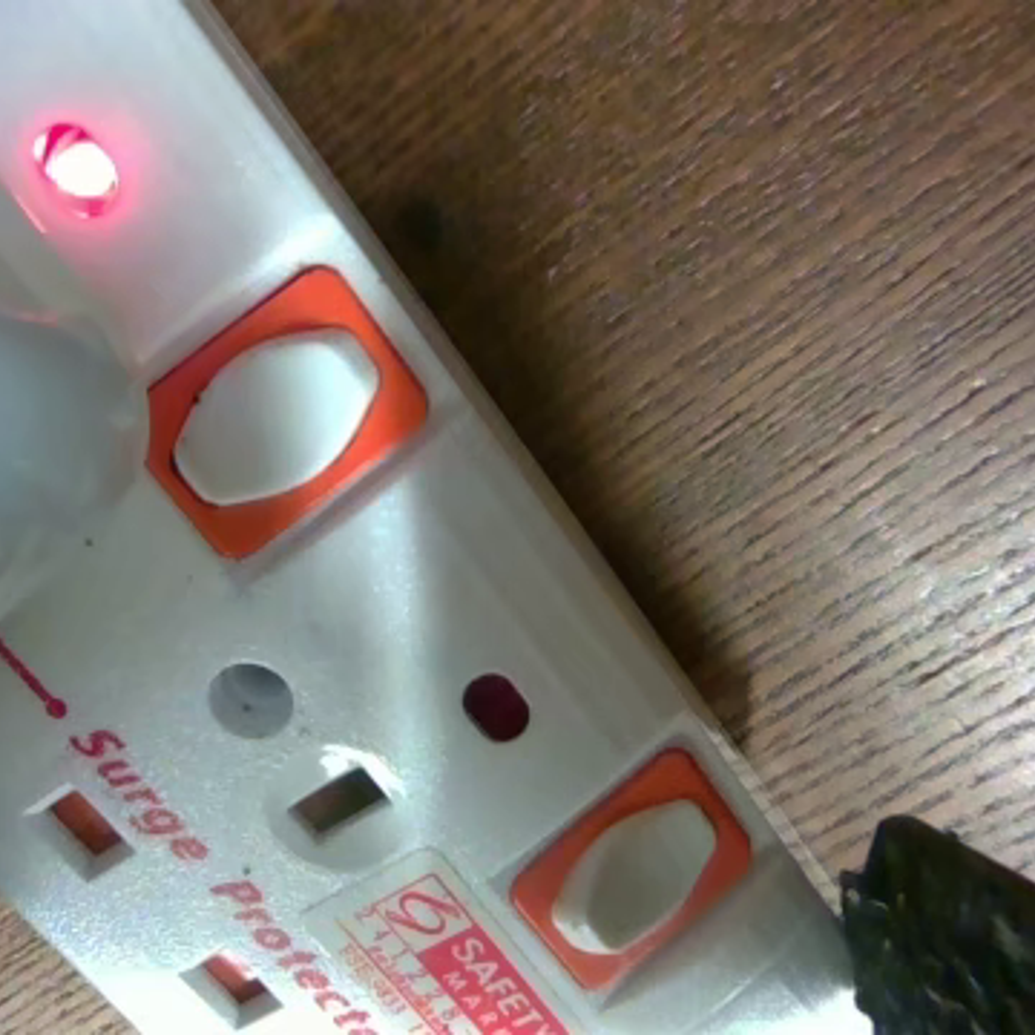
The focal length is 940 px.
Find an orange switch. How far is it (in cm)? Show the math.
Position in the image: (639, 866)
Edge pixels: (546, 945), (721, 799)
Size in the image = √((721 − 546)² + (945 − 799)²) = 228 px
Real size ≈ 2.2 cm
Depth = focal length × real size ÷ size in the image = 940 × 2.2 ÷ 228 = 9.1 cm
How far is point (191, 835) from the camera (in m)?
0.087
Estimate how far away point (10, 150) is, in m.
0.067
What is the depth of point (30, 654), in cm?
8.1
